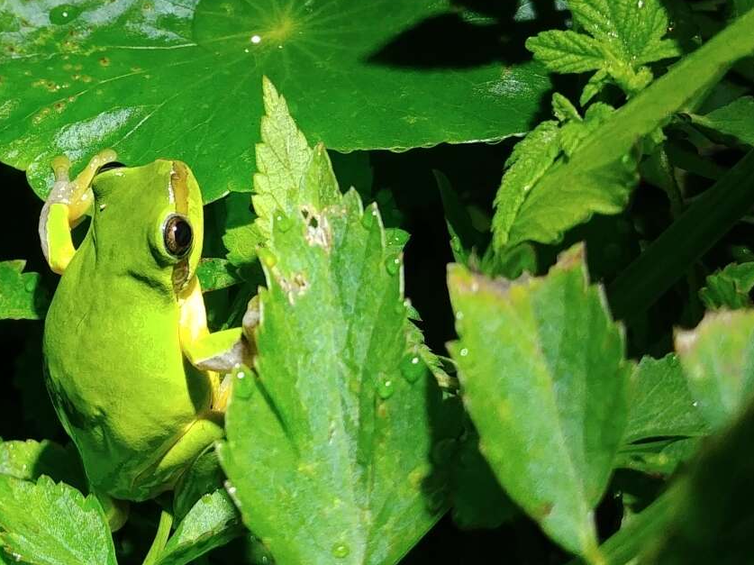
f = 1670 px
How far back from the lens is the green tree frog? Looks like 0.204 m.
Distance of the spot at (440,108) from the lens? Estimated at 0.203 m.
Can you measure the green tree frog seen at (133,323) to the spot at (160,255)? Straight line: 0.009 m.
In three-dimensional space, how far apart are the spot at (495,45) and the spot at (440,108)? I'd say 0.014 m.
